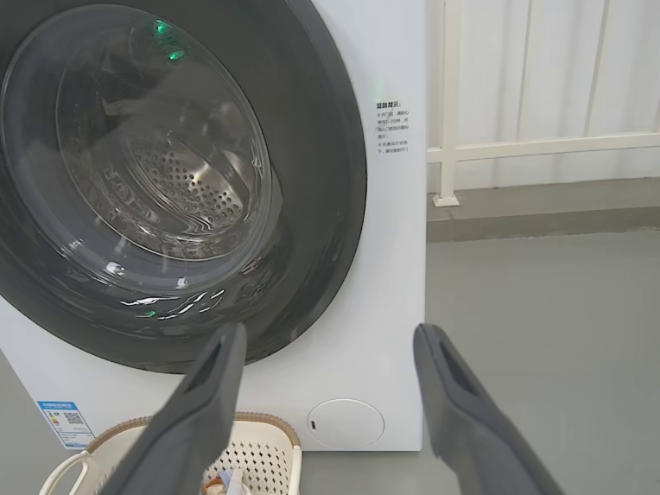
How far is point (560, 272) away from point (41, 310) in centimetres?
105.1

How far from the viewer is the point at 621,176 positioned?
1.34 metres

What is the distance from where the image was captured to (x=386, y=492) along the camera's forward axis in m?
0.56

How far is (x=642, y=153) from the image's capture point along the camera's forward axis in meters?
1.31

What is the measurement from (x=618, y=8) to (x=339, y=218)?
1.13 metres

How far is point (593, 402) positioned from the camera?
2.186 ft

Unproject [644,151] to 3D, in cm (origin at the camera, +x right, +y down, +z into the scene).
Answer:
(94.0, -28.7, 130.6)

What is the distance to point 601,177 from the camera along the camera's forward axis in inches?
53.27

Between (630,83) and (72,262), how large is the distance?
1348 mm

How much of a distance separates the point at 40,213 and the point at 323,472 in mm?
497

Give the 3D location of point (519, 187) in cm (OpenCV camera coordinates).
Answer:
(60.3, -19.1, 139.4)

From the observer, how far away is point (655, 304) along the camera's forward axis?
882mm

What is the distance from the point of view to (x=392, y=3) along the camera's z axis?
0.35 metres

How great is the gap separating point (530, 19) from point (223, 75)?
1015mm

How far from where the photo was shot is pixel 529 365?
29.85 inches

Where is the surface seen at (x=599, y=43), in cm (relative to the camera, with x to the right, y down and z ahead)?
(68.0, -51.4, 110.4)

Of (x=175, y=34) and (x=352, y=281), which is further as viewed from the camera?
(x=352, y=281)

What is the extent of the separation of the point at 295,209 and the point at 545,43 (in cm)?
104.5

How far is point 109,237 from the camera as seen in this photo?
0.51 meters

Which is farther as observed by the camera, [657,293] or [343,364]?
[657,293]

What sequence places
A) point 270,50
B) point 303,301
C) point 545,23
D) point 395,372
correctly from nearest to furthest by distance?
point 270,50
point 303,301
point 395,372
point 545,23

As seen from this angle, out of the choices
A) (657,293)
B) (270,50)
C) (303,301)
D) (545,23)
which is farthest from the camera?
(545,23)

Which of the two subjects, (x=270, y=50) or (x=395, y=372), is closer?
(x=270, y=50)
